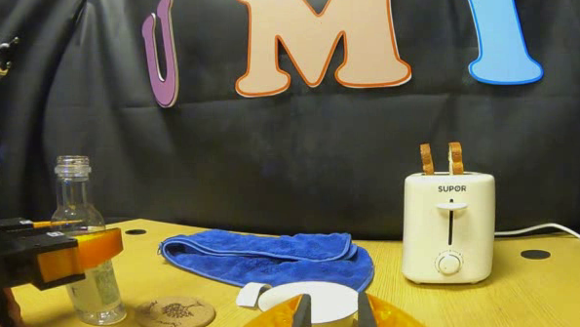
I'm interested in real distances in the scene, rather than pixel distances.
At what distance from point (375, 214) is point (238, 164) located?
1.134ft

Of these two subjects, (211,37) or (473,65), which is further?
(211,37)

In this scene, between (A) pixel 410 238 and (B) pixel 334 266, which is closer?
(A) pixel 410 238

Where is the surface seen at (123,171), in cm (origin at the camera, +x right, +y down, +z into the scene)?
(-50.8, 2.6, 85.1)

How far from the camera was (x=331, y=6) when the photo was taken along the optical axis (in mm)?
625

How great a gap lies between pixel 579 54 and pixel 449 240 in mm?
583

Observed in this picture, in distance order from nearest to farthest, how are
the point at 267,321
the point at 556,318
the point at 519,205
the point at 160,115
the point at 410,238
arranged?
the point at 267,321, the point at 556,318, the point at 410,238, the point at 519,205, the point at 160,115

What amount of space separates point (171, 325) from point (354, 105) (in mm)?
559

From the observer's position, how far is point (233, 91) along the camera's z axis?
0.71 meters

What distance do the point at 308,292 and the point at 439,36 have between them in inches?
24.23

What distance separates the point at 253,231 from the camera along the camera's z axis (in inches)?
30.59

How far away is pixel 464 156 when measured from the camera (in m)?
0.57

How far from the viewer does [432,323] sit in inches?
11.05

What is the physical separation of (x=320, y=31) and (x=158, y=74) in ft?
1.43

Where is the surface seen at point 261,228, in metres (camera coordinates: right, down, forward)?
(-0.074, 0.185, 0.768)

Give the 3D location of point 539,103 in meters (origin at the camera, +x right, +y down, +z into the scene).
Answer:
(0.512, -0.144, 0.485)

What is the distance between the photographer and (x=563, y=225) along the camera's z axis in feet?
1.58

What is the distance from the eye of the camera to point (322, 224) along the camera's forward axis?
71.3cm

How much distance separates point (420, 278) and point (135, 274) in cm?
45.1

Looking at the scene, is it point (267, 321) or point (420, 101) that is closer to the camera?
point (267, 321)

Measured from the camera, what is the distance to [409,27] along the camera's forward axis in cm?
58.5

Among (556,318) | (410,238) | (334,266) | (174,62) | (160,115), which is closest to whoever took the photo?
(556,318)

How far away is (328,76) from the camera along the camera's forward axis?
0.65 meters
